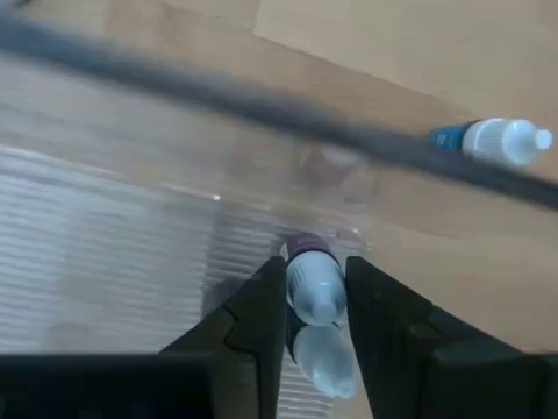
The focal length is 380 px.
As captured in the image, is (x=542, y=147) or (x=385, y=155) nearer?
(x=542, y=147)

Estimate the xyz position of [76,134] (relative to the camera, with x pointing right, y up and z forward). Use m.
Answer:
(-0.069, 0.026, 0.129)

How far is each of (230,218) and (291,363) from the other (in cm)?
6.3

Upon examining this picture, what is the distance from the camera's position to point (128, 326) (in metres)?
0.137

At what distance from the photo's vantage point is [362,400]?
157 mm

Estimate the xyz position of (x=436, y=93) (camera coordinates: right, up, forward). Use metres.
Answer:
(0.065, 0.048, 0.154)

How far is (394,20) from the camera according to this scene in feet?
0.485

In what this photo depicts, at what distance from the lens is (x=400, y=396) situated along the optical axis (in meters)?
0.068

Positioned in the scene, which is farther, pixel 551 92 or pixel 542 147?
pixel 551 92

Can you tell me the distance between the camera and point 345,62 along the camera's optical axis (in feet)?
0.477

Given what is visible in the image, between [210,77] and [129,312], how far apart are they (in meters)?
0.090

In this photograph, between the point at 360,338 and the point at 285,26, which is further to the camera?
the point at 285,26

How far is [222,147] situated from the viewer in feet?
0.456

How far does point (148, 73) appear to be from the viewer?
132 millimetres

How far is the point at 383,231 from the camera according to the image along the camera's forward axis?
15.4cm

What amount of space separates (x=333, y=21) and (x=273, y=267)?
0.103m

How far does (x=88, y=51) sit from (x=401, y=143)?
0.120m

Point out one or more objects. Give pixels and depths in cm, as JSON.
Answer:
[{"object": "small blue-banded bottle", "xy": [493, 137], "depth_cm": 12.6}, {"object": "tiny food coloring bottle", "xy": [315, 283], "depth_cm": 10.0}]
